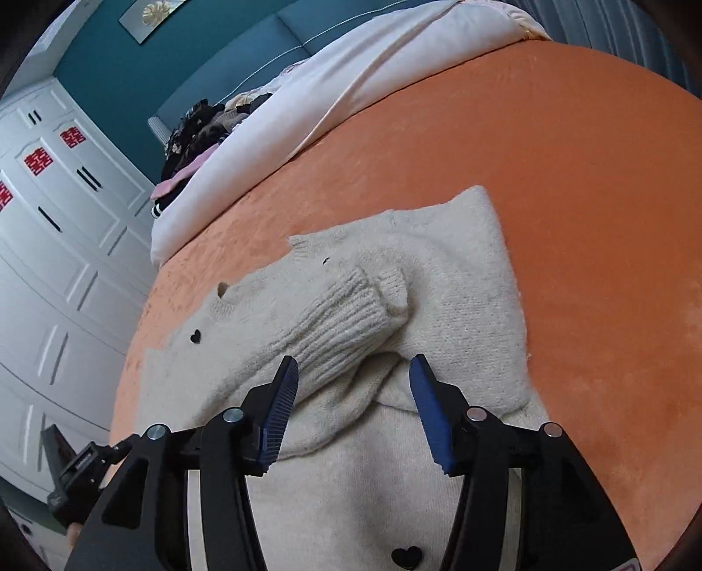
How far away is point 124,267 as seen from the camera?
3.671 feet

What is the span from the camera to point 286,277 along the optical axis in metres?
0.300

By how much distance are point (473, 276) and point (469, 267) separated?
0.010 meters

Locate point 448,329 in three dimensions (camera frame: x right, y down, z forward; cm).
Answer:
(5.2, 1.8, 13.9)

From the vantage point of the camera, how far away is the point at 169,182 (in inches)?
27.52

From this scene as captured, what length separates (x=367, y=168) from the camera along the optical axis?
37.3 cm

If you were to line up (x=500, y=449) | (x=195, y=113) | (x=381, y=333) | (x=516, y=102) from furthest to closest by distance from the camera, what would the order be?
(x=195, y=113), (x=516, y=102), (x=381, y=333), (x=500, y=449)

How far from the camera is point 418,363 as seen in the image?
0.113 m

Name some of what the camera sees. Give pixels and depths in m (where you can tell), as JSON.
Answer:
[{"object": "white wardrobe", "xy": [53, 264]}, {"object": "ribbed sleeve cuff", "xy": [347, 316], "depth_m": 0.152}, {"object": "white duvet", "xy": [351, 75], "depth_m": 0.540}]

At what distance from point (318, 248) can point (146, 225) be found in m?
1.744

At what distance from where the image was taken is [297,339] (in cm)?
16.1

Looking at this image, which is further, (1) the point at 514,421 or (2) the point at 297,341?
(2) the point at 297,341

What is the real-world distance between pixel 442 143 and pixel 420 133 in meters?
0.069

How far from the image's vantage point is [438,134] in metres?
0.336

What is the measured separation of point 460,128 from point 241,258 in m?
0.401

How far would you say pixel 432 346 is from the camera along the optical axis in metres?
0.139

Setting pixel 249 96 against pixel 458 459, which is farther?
pixel 249 96

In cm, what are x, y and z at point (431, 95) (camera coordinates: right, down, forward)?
(17.1, -43.7, 45.6)
